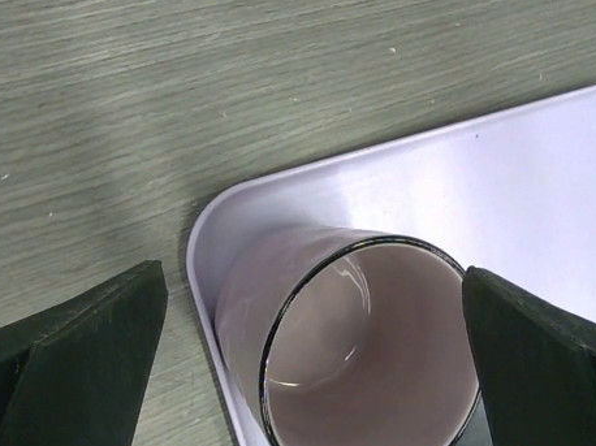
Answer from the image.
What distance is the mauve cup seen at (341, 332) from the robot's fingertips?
Around 110 mm
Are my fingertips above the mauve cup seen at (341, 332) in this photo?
Yes
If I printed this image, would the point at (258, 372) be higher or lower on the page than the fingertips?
Lower
